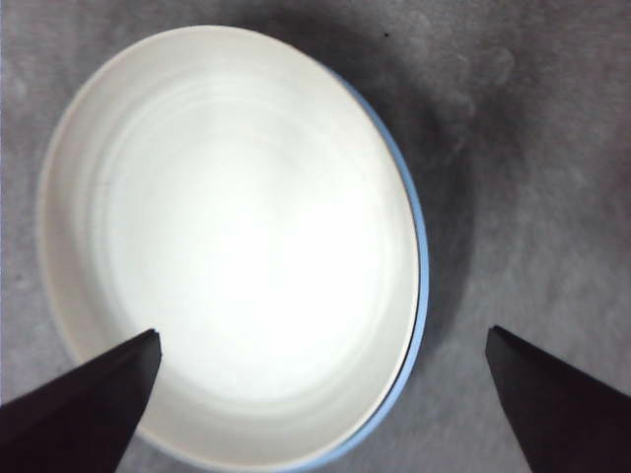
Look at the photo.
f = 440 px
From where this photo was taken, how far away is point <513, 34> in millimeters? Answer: about 172 mm
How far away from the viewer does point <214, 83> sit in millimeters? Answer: about 218 mm
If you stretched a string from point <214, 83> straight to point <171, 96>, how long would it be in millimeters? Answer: about 26 mm
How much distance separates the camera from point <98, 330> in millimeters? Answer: about 257 mm
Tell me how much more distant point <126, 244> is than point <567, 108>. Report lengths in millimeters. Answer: about 92 mm
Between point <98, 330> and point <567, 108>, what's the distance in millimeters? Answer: about 259 mm
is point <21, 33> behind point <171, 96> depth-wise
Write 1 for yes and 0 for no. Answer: 1
